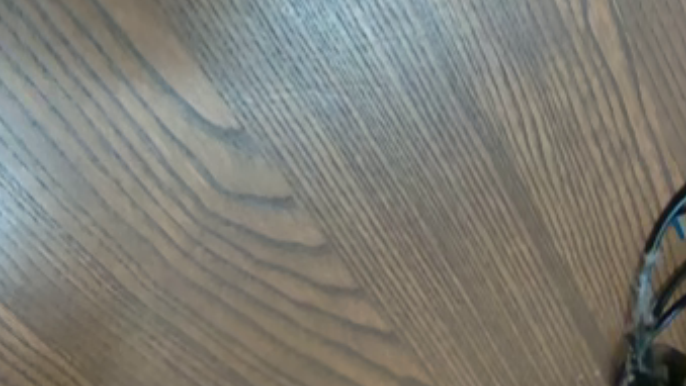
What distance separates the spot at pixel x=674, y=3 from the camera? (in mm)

About 292 mm from the camera.

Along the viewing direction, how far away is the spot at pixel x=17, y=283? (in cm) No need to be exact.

Around 26 cm.

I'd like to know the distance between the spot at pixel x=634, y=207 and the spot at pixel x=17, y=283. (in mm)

Best guess: 289 mm.

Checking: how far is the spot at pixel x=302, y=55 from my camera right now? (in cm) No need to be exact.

Roughly 25 cm.

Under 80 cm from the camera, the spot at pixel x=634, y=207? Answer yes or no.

yes

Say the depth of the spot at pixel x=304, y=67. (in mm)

Maybe 256 mm.

